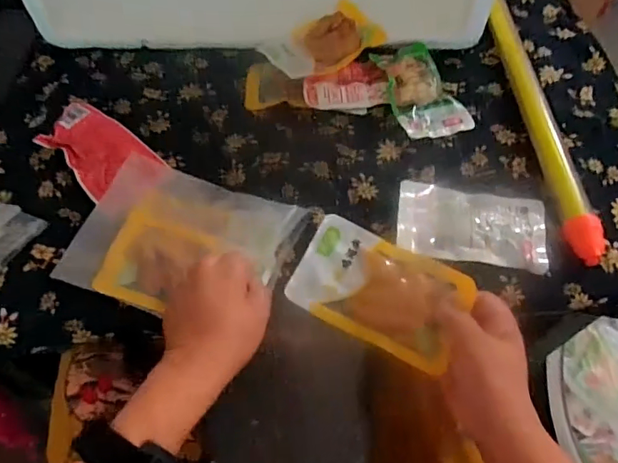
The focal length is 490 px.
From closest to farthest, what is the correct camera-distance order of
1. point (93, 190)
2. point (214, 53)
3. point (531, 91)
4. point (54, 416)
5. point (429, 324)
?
point (429, 324), point (54, 416), point (93, 190), point (531, 91), point (214, 53)

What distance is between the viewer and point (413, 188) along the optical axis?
1.567 feet

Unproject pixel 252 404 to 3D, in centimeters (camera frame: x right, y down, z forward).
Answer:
(-9.6, 29.2, 83.6)

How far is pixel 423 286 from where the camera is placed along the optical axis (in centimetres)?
38.6

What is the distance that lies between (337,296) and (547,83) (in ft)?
1.31

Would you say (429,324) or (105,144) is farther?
(105,144)

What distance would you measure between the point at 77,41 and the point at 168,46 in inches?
4.12

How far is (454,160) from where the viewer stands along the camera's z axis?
1.714 ft

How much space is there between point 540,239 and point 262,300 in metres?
0.26

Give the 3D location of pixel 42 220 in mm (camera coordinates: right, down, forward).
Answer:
(-253, -10, 476)

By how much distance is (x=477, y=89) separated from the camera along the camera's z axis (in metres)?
0.58

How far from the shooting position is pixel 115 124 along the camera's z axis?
52.8 centimetres

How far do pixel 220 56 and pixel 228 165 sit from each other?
18.3cm

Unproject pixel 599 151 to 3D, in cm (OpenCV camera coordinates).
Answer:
(31.5, -8.7, 52.6)

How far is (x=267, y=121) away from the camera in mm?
548

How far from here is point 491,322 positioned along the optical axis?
35.4 centimetres

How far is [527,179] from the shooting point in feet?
1.65

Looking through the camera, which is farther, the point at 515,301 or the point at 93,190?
the point at 93,190

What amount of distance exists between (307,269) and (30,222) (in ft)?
0.89

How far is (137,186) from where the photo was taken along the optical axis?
1.534ft

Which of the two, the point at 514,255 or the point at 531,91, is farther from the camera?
the point at 531,91

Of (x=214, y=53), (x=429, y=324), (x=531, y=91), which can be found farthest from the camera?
(x=214, y=53)

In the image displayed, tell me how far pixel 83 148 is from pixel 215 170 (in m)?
0.14
